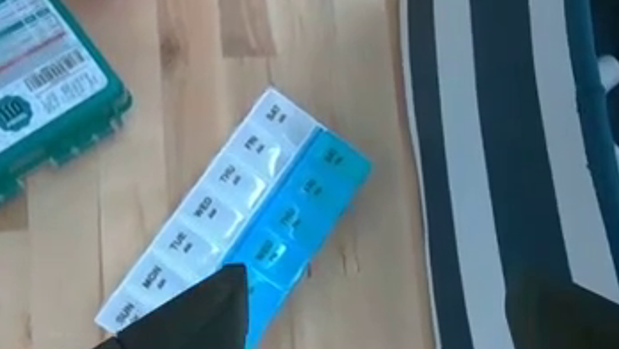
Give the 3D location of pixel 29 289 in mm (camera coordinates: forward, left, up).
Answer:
(369, 178, -73)

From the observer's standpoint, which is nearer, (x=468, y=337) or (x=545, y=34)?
(x=545, y=34)

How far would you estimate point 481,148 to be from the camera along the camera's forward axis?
0.292m

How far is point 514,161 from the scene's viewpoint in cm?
25.3

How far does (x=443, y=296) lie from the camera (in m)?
0.388

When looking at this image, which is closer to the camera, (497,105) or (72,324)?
(497,105)

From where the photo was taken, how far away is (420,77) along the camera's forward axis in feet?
1.335

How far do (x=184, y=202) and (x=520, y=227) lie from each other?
209mm

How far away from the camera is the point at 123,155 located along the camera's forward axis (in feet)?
1.305

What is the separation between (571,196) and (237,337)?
155 mm

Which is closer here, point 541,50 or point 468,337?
point 541,50

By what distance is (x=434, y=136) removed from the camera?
0.380m

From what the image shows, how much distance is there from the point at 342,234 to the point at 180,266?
0.405ft

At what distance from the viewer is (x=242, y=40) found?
0.433 meters

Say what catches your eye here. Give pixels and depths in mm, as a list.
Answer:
- pill organiser [237,235]: 373 mm

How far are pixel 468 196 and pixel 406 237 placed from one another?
123 mm

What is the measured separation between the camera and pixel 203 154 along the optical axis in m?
0.412

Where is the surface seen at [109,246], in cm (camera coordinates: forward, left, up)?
(38.5, 13.2, -4.8)
